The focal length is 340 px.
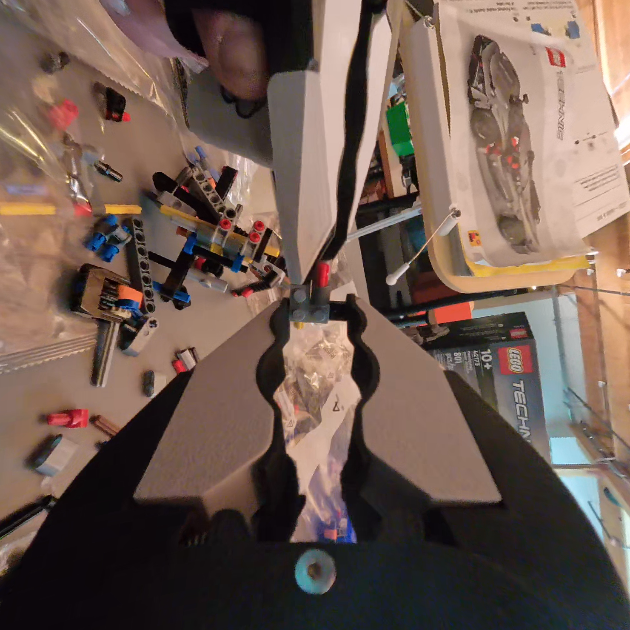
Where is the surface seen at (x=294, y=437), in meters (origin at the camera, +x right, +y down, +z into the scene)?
(-0.019, 0.117, 0.316)

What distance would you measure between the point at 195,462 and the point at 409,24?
0.459 meters

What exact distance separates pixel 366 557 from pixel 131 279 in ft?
0.627

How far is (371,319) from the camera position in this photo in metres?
0.116

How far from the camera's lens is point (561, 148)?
413 millimetres

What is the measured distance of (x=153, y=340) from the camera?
0.662 ft

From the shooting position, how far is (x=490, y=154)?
373 mm

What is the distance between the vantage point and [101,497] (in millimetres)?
61

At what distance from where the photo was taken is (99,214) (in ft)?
0.593

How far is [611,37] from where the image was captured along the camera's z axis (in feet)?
14.400

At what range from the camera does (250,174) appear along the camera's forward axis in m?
0.321

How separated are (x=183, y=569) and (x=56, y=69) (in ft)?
0.747

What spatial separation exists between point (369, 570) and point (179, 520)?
0.033 meters

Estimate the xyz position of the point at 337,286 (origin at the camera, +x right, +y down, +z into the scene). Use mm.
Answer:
(30, -35, 454)

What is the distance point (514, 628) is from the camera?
0.136 feet

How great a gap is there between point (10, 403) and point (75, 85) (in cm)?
16.1

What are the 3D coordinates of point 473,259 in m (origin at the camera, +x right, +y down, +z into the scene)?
(0.159, -0.053, 0.344)

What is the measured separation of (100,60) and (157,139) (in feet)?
0.150
